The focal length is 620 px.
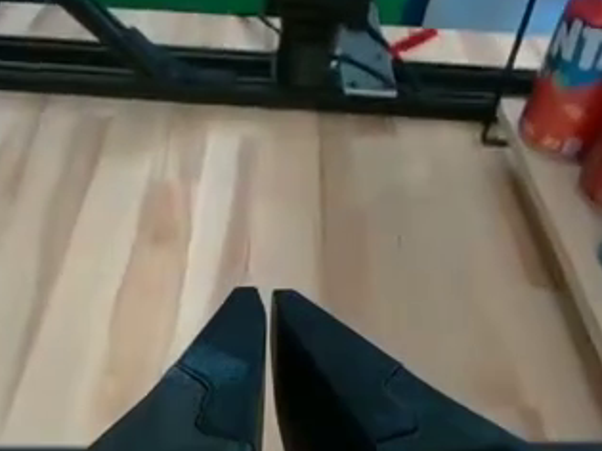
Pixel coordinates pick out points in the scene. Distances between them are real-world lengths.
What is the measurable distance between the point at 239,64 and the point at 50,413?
15.25 inches

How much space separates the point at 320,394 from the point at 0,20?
2.419ft

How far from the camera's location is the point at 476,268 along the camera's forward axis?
466 millimetres

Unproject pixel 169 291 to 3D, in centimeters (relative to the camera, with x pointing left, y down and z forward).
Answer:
(9.0, 4.5, 41.6)

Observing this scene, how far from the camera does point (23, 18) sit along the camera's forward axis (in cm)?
68.1

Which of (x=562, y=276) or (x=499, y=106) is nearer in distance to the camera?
(x=562, y=276)

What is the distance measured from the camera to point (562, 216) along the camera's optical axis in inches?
17.72

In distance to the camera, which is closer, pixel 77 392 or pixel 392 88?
pixel 77 392

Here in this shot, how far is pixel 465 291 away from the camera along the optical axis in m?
0.45

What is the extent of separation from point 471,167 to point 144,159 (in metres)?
0.28

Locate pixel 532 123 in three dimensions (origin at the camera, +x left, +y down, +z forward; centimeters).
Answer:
(-17.2, -7.8, 49.3)

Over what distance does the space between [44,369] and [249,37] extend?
459 millimetres

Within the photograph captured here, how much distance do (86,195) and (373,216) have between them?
0.23 meters

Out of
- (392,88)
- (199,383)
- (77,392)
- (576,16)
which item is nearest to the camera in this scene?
(199,383)

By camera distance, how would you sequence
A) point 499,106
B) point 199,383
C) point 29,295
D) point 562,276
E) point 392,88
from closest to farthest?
point 199,383 < point 29,295 < point 562,276 < point 499,106 < point 392,88

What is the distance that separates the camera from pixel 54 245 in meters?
0.43

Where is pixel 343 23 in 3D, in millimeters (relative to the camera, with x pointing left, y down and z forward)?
(-35, -174, 542)

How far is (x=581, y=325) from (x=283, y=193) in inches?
8.99

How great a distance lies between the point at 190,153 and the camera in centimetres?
52.7

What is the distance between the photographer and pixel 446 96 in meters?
0.60

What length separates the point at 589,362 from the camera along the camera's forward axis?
1.371 ft

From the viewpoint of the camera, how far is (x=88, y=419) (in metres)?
0.34

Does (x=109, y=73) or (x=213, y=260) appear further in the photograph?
(x=109, y=73)
